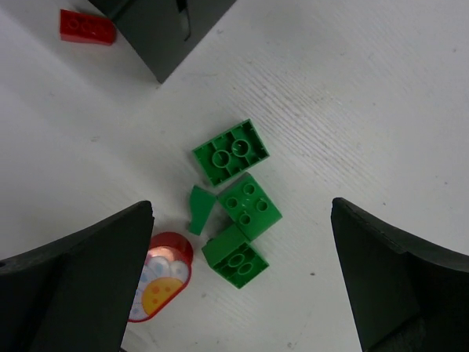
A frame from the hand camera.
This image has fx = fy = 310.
Looking down the gripper's axis, how far ahead of the tips is the green brick at (238, 148)? Round it.
Approx. 8 centimetres

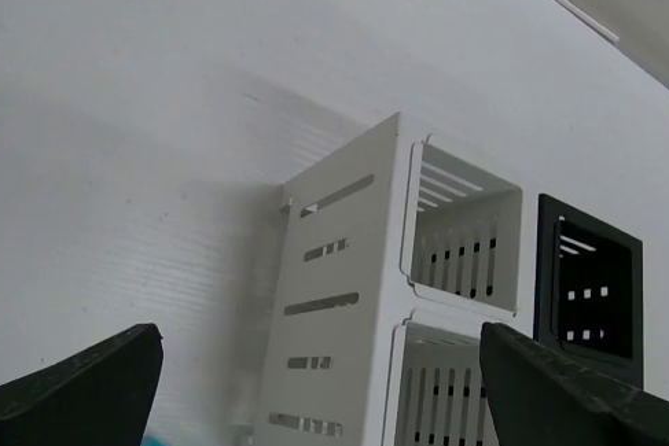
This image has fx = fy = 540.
Looking down the gripper's axis, how far ahead of the tips is the white bin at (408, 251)? Round it.
Approx. 9 centimetres

